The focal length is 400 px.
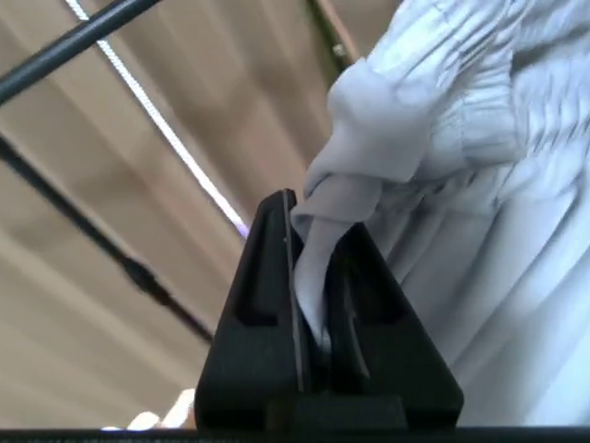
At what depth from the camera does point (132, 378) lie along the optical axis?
3.768 ft

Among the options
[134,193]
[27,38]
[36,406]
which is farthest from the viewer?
[36,406]

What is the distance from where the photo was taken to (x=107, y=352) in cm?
104.5

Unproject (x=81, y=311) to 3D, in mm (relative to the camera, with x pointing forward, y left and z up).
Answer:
(923, 515, -218)

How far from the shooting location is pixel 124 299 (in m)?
0.93

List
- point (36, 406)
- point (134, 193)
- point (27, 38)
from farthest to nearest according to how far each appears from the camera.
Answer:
point (36, 406)
point (134, 193)
point (27, 38)

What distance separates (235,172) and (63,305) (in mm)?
520

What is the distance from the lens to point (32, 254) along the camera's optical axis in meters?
0.78

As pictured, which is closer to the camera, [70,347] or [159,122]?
[159,122]

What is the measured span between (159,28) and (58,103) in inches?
7.86

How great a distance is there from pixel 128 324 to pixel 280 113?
0.66 meters

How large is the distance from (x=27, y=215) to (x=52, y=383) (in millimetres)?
585

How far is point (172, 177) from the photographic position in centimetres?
76.0

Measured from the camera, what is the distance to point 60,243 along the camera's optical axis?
0.78 meters

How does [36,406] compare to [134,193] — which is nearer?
[134,193]

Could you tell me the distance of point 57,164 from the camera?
26.03 inches

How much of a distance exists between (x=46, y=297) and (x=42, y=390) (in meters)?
0.38

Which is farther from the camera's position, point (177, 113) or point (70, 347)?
point (70, 347)

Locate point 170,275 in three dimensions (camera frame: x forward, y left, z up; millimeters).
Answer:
(903, 290, -123)

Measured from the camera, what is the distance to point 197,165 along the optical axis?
2.547 feet

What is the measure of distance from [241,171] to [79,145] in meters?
0.31

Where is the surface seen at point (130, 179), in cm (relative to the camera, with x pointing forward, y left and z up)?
(73.7, 31.3, 8.1)

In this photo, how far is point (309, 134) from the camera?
32.70 inches
